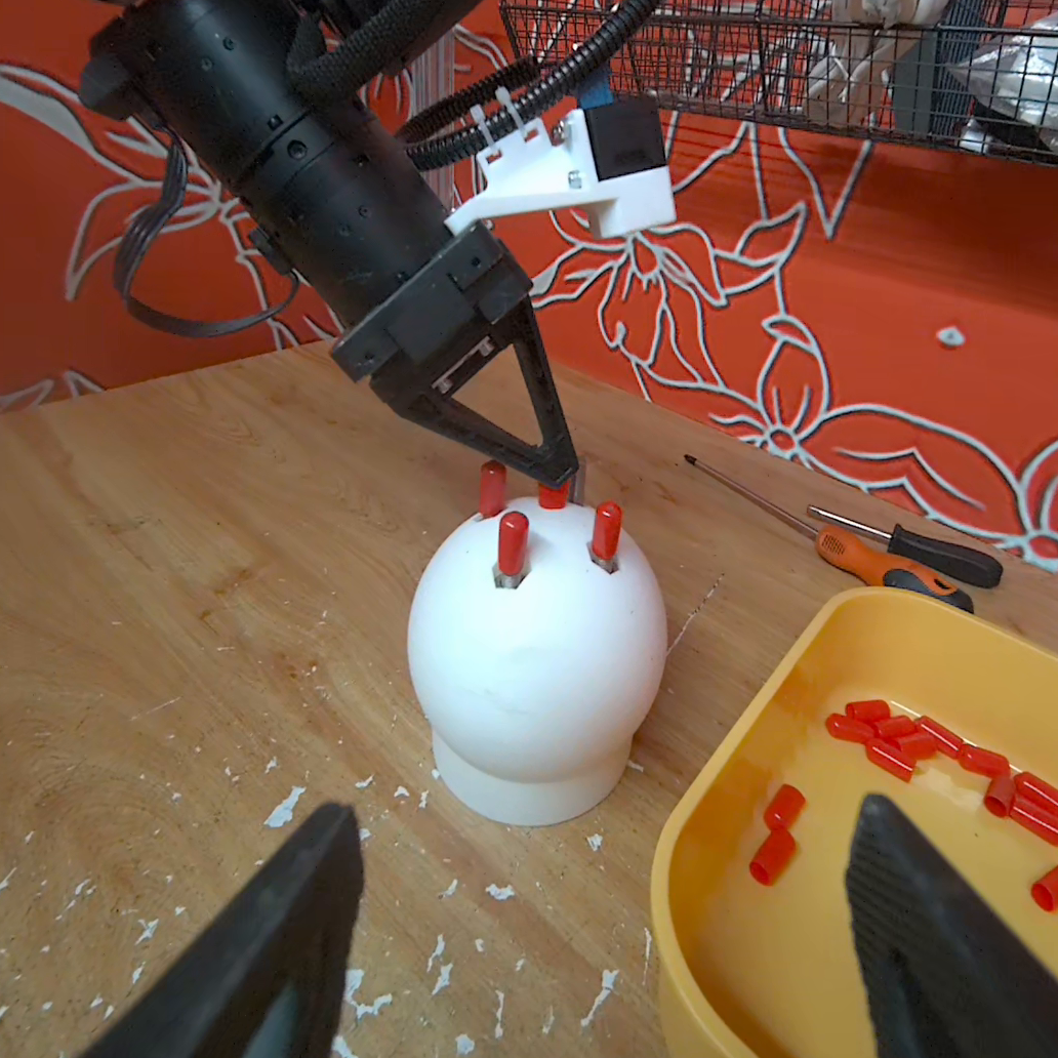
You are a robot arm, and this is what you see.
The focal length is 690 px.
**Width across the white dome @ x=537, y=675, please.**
about 113 millimetres

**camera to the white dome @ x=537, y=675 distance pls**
about 273 millimetres

